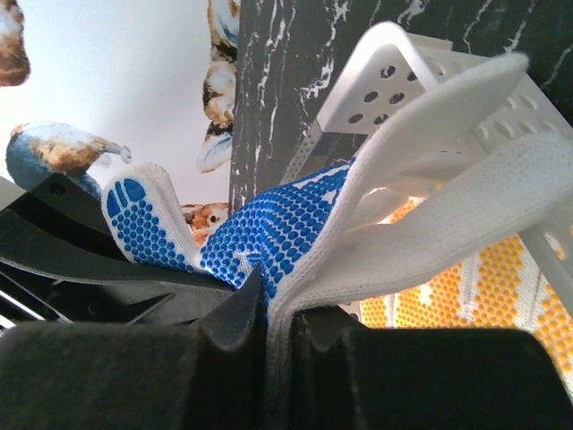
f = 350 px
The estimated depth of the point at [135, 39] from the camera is 50.0 centimetres.
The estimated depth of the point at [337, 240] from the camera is 10.6 centimetres.
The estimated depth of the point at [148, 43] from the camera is 51.0 centimetres.
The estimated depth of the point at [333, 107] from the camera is 16.9 centimetres.
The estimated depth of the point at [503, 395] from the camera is 2.9 centimetres.
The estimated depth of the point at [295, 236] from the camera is 11.6 centimetres.
